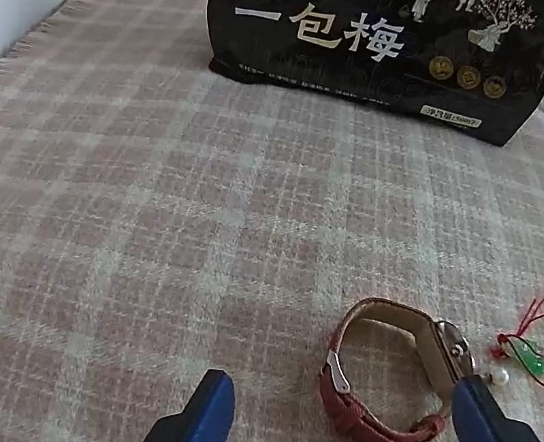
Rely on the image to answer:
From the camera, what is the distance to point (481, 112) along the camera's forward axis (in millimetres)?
266

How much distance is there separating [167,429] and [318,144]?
195 mm

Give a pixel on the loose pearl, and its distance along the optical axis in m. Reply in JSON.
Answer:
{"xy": [502, 378], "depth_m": 0.157}

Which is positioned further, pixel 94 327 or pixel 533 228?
pixel 533 228

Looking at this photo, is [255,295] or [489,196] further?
[489,196]

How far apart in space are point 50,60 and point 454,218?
319mm

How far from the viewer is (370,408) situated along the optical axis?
15.0cm

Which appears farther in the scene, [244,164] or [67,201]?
[244,164]

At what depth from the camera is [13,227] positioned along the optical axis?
184 millimetres

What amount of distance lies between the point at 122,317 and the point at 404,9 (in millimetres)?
242

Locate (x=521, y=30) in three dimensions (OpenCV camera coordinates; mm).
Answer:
(160, -136, 226)

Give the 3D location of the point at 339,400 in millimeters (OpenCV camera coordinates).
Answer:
(23, 63, 137)

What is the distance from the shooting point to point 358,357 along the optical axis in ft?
0.54

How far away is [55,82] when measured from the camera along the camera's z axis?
10.52 inches

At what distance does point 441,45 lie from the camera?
0.25 metres

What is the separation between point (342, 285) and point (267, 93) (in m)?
0.15

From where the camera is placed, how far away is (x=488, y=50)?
240 mm

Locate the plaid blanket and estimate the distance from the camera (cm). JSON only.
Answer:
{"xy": [66, 184], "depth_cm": 20.6}

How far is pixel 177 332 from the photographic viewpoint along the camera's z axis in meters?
0.16

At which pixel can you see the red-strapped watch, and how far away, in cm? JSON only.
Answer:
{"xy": [393, 374], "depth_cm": 16.0}
